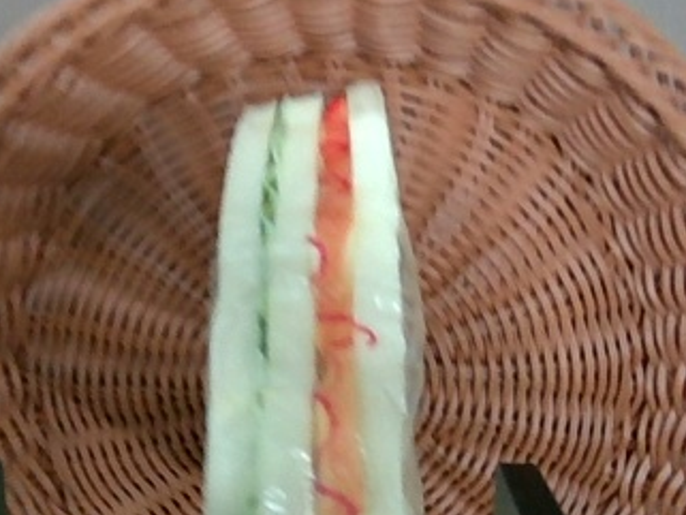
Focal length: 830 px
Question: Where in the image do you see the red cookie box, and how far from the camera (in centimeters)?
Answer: This photo doesn't show any red cookie box.

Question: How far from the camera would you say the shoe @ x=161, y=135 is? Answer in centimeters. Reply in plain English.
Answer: This image doesn't seem to have a shoe in it.

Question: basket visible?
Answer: Yes

